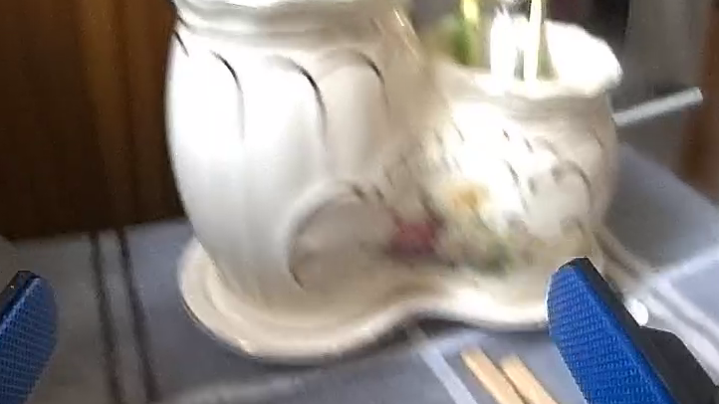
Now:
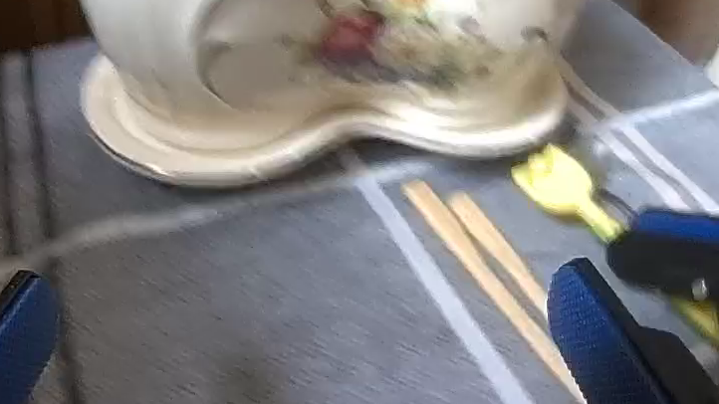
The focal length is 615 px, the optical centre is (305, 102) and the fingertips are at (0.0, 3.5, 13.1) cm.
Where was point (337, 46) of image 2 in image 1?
[404, 245]
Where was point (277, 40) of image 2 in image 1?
[355, 244]
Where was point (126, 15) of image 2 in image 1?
[229, 226]
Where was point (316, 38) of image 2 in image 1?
[387, 240]
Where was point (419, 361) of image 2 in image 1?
out of view
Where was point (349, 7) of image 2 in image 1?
[414, 214]
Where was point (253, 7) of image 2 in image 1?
[337, 221]
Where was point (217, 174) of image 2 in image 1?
[302, 351]
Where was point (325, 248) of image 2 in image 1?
out of view
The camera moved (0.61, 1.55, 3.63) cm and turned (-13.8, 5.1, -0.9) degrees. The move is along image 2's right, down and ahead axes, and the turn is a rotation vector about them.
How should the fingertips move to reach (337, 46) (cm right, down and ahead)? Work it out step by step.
Match in image 1: (404, 245)
Lens distortion: too large to triangulate
Estimated depth ≈ 18.2 cm
Right of the camera = (x - centre x) * depth / focal length = (337 - 305) * 18.2 / 615 = 0.9 cm
Down from the camera = (y - centre y) * depth / focal length = (46 - 102) * 18.2 / 615 = -1.7 cm
Offset = (right, down, depth) - fingertips = (0.9, -1.7, 18.2) - (0.0, 3.5, 13.1) = (0.9, -5.2, 5.1) cm
Would the fingertips close on that exact spot? no
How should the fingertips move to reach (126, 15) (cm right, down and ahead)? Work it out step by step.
Match in image 1: (229, 226)
Lens distortion: too large to triangulate
Estimated depth ≈ 16.4 cm
Right of the camera = (x - centre x) * depth / focal length = (126 - 305) * 16.4 / 615 = -4.8 cm
Down from the camera = (y - centre y) * depth / focal length = (15 - 102) * 16.4 / 615 = -2.3 cm
Offset = (right, down, depth) - fingertips = (-4.8, -2.3, 16.4) - (0.0, 3.5, 13.1) = (-4.8, -5.8, 3.3) cm
Would the fingertips close on that exact spot? no
